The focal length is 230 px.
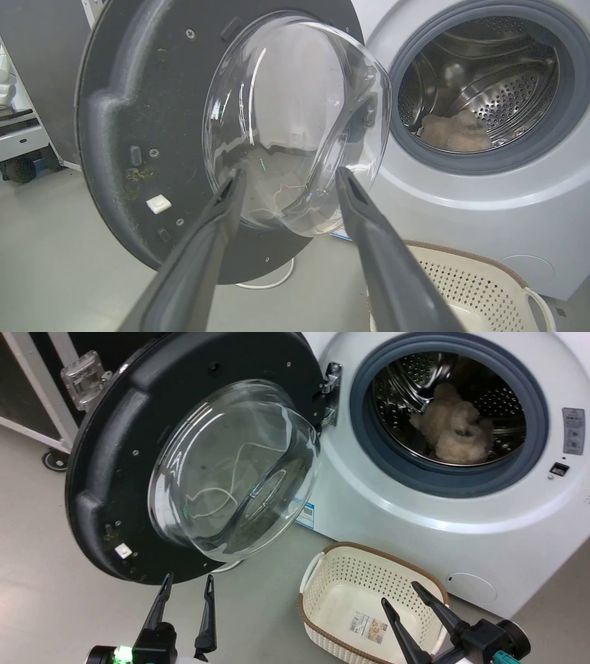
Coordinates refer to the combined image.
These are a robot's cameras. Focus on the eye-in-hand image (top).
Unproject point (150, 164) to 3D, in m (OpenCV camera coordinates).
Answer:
(-0.123, 0.002, 0.190)

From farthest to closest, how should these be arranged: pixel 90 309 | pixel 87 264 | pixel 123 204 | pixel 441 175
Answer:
pixel 87 264 → pixel 90 309 → pixel 441 175 → pixel 123 204

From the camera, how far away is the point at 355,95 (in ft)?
0.93

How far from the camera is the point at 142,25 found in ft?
0.55

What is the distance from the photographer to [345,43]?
266mm

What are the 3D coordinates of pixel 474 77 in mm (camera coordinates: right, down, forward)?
(567, -266, 683)

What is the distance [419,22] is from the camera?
409 mm

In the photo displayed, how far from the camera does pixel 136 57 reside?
0.17 metres

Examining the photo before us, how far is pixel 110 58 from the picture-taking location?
16.3cm

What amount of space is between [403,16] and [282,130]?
37.0 cm

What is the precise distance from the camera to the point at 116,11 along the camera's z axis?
0.16 meters

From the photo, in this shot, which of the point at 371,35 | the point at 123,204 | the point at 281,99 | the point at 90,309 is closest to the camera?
the point at 123,204

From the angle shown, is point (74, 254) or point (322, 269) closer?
point (322, 269)

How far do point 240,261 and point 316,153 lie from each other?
0.17 m

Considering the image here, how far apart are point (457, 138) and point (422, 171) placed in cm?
18.1

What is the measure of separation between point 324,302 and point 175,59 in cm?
62.4

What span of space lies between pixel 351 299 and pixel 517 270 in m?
0.40

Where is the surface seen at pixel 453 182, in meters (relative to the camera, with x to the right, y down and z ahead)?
(0.366, 0.050, 0.507)

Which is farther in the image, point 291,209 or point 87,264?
point 87,264

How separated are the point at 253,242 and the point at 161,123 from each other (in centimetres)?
18.4

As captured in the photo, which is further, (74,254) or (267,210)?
(74,254)

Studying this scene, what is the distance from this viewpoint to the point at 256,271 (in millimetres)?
320

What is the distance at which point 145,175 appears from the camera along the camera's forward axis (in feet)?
0.62
